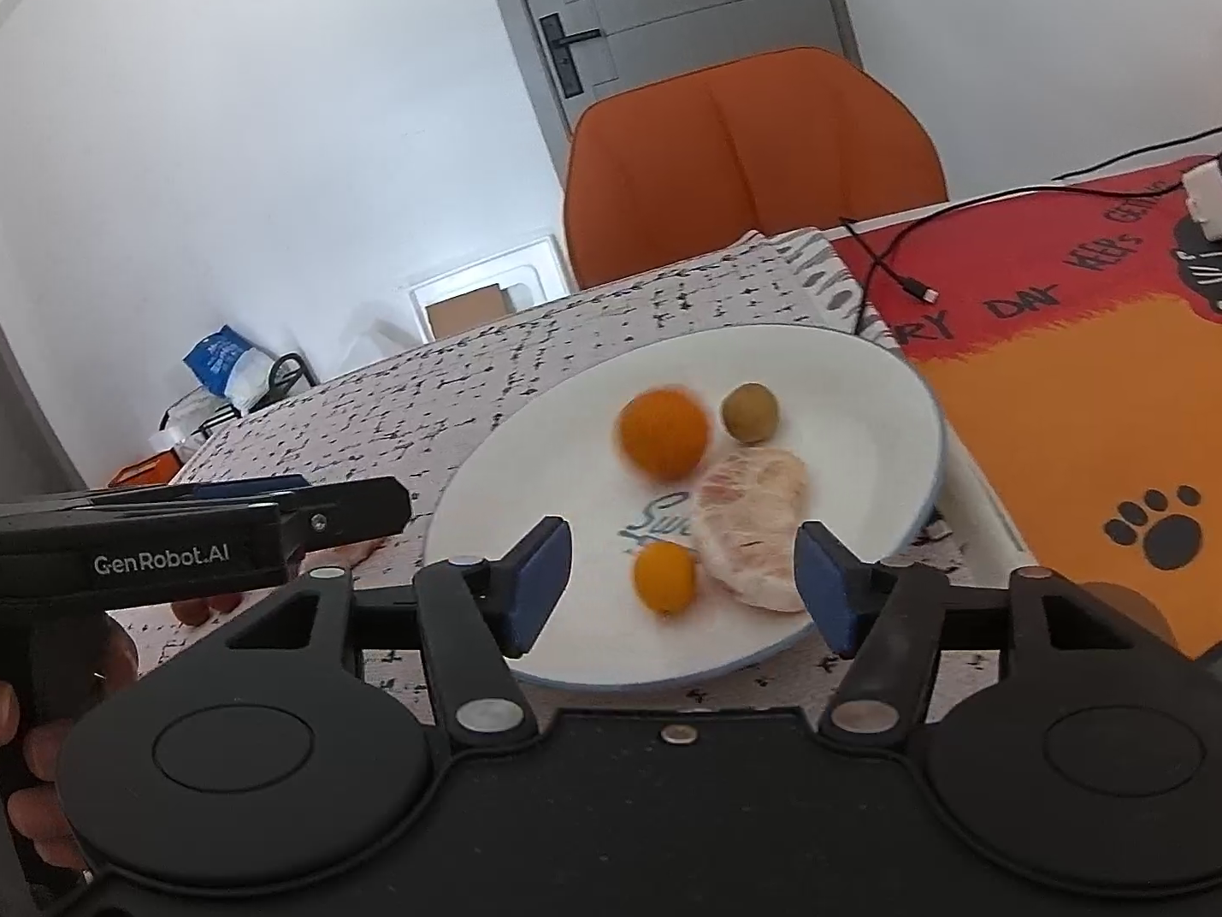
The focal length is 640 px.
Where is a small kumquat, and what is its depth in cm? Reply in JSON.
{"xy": [664, 576], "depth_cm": 20.7}
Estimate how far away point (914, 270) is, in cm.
42.3
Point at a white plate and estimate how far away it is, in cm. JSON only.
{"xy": [876, 397], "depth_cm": 25.1}
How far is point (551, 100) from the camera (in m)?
1.56
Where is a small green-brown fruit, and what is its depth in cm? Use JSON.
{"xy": [749, 411], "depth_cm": 27.8}
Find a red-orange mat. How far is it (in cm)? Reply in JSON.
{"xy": [1132, 414], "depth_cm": 23.6}
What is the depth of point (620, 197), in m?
0.73
